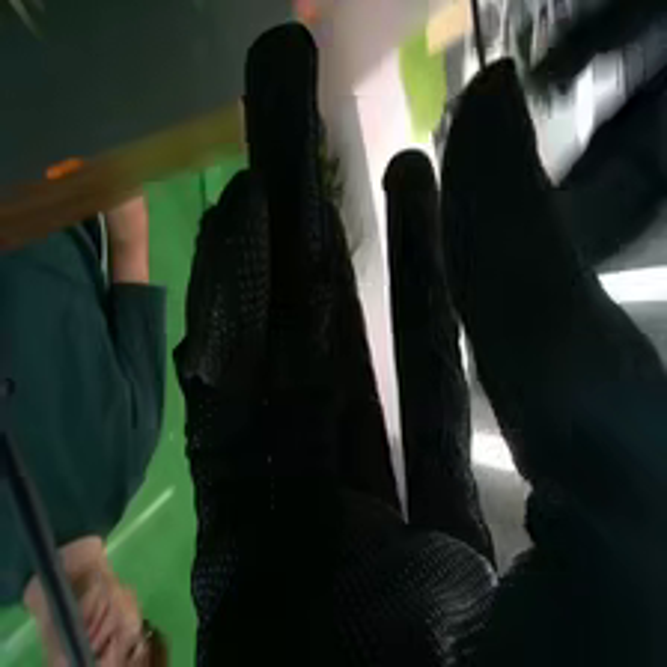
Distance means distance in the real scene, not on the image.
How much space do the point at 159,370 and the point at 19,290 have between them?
265 millimetres

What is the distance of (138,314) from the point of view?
2.385 feet

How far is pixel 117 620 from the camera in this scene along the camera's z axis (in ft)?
2.19

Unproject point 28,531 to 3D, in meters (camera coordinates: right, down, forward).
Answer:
(-0.307, 0.112, 0.332)

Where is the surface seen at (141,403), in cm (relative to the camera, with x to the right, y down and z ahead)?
(-42.5, 8.9, 72.9)

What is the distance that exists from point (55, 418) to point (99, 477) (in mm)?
103

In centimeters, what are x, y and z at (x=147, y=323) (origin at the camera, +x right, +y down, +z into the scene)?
(-42.0, -1.0, 74.3)

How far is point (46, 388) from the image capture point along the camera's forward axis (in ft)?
1.91

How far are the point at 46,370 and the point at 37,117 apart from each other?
0.51 metres

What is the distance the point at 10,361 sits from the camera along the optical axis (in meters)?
0.55

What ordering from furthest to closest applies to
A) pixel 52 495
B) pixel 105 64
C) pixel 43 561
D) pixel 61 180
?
pixel 52 495 → pixel 43 561 → pixel 61 180 → pixel 105 64

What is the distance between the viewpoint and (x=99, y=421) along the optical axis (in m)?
0.65

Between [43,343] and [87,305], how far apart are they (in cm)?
8.0

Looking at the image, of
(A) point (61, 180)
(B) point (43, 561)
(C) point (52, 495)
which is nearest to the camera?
(A) point (61, 180)

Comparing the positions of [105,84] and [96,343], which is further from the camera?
[96,343]

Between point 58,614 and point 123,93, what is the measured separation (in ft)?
1.01

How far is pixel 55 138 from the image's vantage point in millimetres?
225

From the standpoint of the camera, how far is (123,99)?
231 millimetres

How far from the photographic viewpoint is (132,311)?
718 millimetres

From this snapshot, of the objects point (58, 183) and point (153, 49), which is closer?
point (153, 49)

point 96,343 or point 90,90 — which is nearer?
point 90,90

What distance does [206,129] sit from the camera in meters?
0.32

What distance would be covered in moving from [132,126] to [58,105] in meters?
0.06
